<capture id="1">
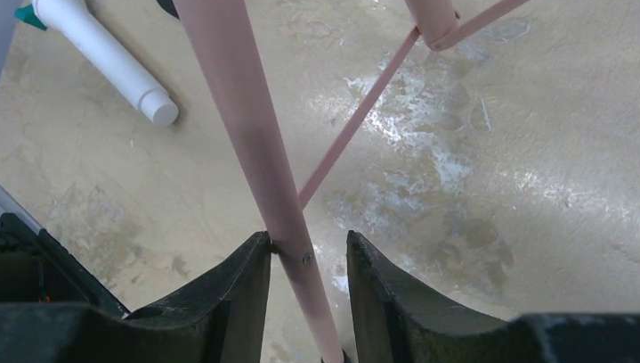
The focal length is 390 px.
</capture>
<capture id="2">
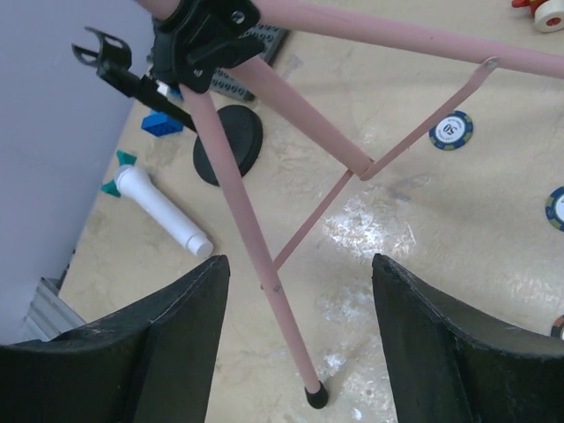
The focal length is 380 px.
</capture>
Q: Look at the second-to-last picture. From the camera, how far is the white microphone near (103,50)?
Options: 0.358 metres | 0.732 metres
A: 0.358 metres
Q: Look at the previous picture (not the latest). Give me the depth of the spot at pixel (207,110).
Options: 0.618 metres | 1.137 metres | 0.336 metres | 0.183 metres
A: 0.336 metres
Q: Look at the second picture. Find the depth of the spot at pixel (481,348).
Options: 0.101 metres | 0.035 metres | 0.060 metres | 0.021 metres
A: 0.060 metres
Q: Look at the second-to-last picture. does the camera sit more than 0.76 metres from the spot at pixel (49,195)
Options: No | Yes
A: No
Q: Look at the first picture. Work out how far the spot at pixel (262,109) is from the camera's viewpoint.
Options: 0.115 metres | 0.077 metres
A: 0.115 metres
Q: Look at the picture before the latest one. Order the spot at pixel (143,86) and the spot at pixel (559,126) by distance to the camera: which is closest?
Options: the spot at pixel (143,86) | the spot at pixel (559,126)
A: the spot at pixel (559,126)
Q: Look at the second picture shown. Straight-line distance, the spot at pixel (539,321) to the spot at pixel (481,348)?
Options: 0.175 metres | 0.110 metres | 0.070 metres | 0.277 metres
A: 0.277 metres
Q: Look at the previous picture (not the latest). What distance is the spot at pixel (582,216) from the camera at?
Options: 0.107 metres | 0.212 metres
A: 0.212 metres
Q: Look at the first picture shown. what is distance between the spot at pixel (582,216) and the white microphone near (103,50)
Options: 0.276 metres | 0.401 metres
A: 0.401 metres
